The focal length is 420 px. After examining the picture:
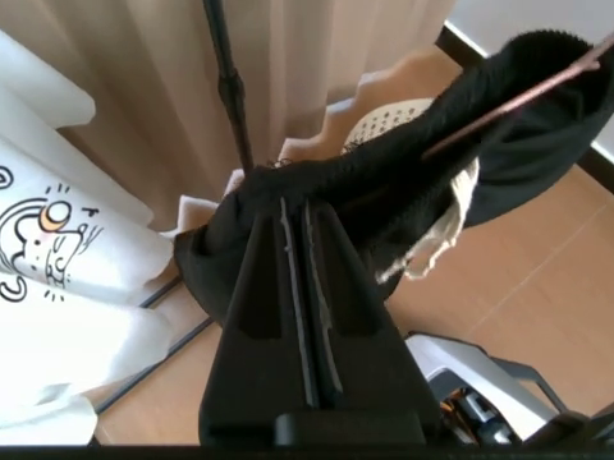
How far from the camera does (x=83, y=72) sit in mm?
646

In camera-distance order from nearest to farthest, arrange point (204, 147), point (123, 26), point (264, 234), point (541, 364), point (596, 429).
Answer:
point (264, 234) < point (596, 429) < point (123, 26) < point (204, 147) < point (541, 364)

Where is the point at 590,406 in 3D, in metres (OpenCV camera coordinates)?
(0.777, 0.491, 1.220)

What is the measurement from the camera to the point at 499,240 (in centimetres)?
136.6

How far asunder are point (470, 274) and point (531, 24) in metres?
0.711

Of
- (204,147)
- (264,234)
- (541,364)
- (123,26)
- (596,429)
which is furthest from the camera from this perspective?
(541,364)

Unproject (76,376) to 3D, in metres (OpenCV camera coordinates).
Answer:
(-0.338, 0.215, 0.567)

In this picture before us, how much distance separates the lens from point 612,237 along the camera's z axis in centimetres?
138.7

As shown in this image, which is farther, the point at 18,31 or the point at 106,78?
the point at 106,78

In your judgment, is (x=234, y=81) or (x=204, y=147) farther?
(x=204, y=147)

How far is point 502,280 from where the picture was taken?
1.326m

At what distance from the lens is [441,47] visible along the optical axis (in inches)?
56.45

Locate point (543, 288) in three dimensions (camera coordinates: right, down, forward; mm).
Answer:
(707, 177, 1323)

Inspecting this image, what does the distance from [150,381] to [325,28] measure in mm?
1074

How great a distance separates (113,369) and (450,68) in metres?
1.350

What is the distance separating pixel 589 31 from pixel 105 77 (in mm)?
1108

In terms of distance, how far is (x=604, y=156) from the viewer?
54.88 inches

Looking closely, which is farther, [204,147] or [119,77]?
[204,147]

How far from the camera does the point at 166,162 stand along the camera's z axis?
100.1 cm

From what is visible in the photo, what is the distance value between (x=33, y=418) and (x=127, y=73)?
539 millimetres

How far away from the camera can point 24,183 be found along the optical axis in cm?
45.7

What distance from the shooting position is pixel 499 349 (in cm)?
125.8

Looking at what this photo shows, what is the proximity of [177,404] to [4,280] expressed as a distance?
0.916 meters
